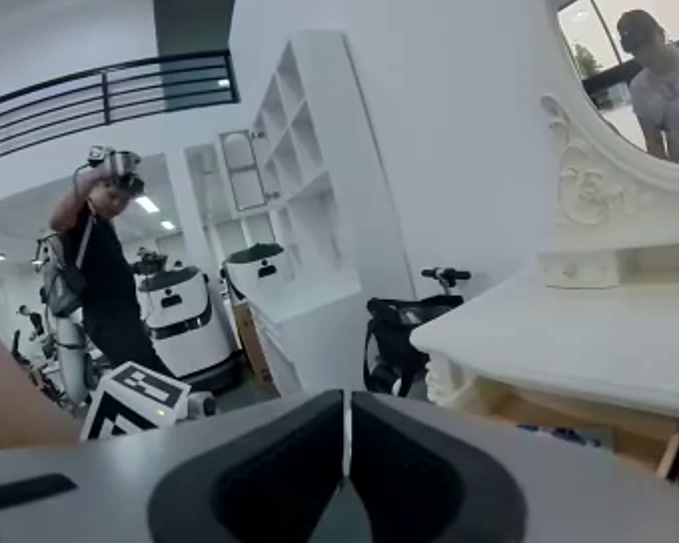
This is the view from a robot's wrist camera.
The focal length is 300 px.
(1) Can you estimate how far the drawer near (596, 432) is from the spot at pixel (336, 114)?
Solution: About 125.3 cm.
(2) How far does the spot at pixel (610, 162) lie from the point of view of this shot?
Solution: About 45.2 cm.
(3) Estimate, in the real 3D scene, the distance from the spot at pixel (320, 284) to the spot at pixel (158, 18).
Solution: About 428.1 cm.
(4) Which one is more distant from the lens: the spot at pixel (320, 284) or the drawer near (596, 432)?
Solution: The spot at pixel (320, 284).
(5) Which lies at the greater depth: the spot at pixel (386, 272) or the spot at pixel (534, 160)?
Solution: The spot at pixel (386, 272).
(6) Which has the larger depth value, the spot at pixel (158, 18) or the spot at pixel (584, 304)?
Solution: The spot at pixel (158, 18).
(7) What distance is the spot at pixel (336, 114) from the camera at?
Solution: About 113.7 cm.
